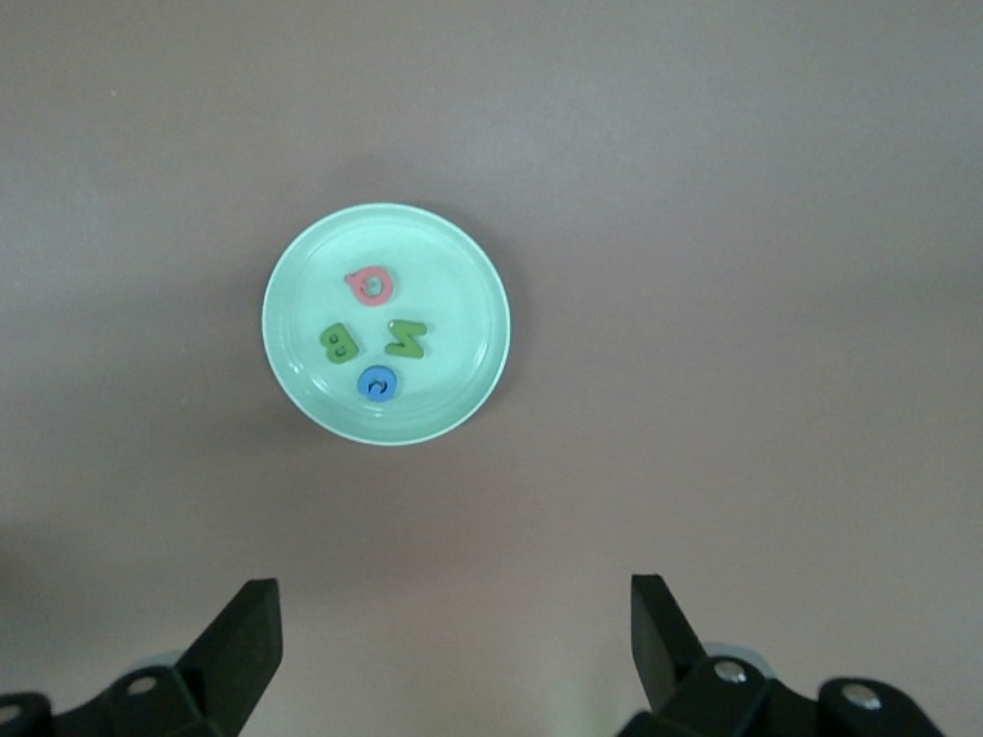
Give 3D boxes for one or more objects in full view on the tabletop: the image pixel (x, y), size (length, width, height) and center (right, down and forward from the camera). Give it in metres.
turquoise plate: [386, 324]; [0.194, 0.193, 0.021]; [-0.084, -0.034, 0.494] m

